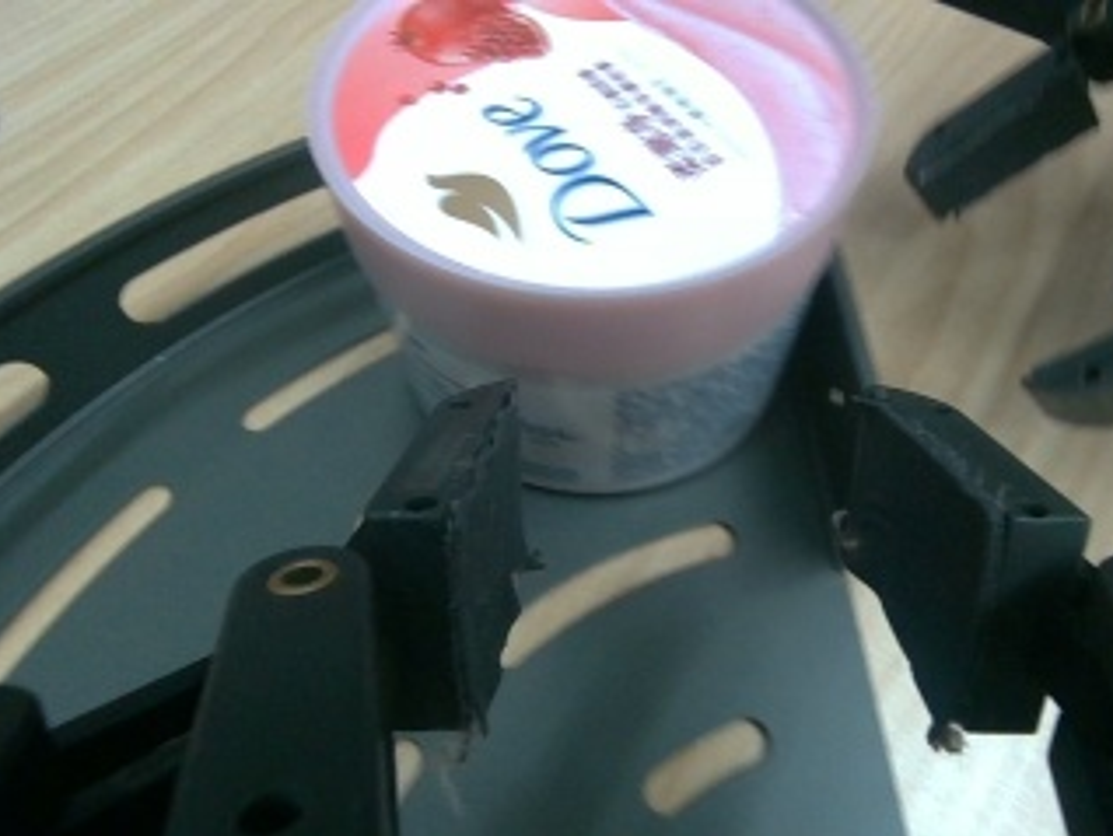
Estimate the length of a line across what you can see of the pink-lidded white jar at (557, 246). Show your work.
Real size ≈ 7.8 cm
Opposite edges: (351, 246), (831, 246)
Size in pixels = 831 - 351 = 480 px
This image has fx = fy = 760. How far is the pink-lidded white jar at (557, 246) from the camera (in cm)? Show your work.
Distance = focal length × real size / size in pixels = 760 × 7.8 / 480 = 12.3 cm
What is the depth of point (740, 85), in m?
0.132
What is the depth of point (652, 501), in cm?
17.0
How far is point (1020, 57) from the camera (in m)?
0.255
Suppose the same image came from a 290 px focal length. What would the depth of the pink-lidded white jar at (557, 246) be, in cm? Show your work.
Distance = focal length × real size / size in pixels = 290 × 7.8 / 480 = 4.7 cm
